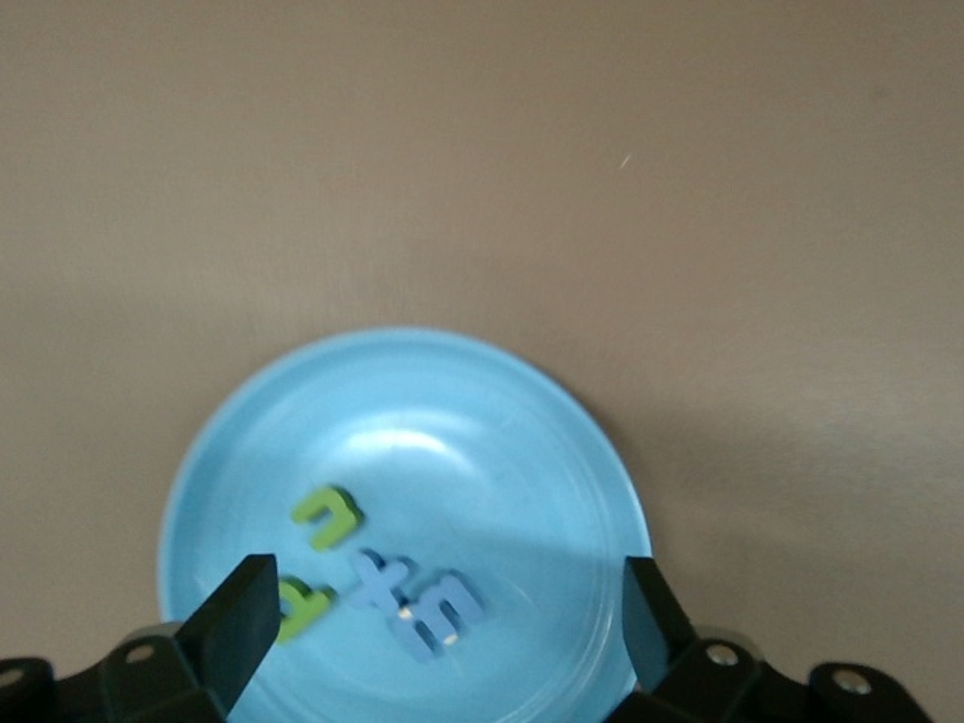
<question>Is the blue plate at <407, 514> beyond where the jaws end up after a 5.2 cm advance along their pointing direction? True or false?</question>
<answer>true</answer>
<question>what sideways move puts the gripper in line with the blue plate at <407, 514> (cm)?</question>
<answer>Estimate: 2.4 cm left.</answer>
